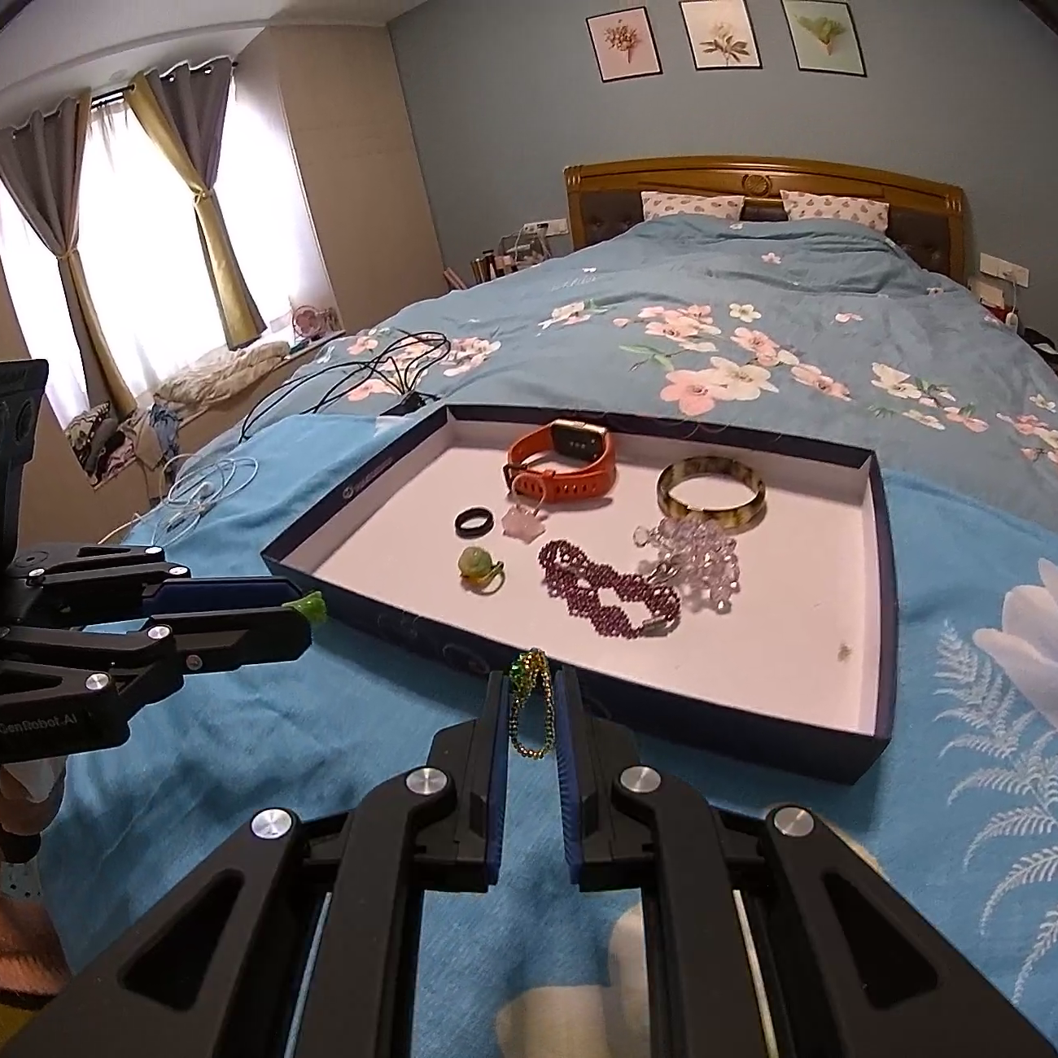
<question>In comparison with the box at x=784, y=681, is the orange watch at x=586, y=442 positioned left or right in the photo? Return JSON.</question>
<answer>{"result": "left"}</answer>
<question>If a person carried the box at x=784, y=681 to the orange watch at x=586, y=442, would they be moving it farther from the camera or closer to the camera? Return JSON.</question>
<answer>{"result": "farther"}</answer>
<question>Which way does the orange watch at x=586, y=442 have to go in the picture to reach the box at x=784, y=681? Up or down? Return JSON.</question>
<answer>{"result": "down"}</answer>
<question>Does the orange watch at x=586, y=442 have a width smaller than 20 cm? Return JSON.</question>
<answer>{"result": true}</answer>
